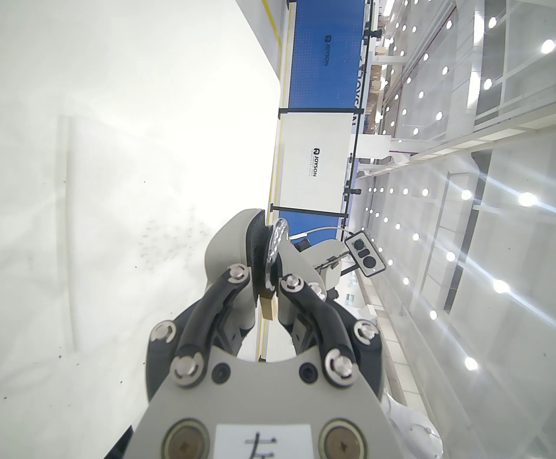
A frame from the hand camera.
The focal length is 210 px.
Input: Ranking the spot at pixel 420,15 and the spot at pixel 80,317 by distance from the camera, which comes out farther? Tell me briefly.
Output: Farther: the spot at pixel 420,15
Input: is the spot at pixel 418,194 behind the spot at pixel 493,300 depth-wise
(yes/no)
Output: Yes
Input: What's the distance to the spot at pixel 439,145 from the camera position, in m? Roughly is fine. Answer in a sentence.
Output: I'd estimate 5.0 m.
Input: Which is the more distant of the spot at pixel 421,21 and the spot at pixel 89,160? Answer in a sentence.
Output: The spot at pixel 421,21 is farther.
